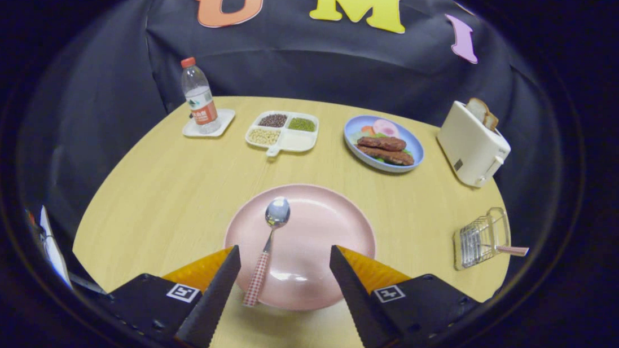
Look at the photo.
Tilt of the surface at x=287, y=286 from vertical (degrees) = 75
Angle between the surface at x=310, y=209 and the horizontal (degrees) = 6
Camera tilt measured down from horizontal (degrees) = 51
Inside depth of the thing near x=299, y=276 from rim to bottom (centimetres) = 2.3
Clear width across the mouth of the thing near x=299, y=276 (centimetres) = 19.7
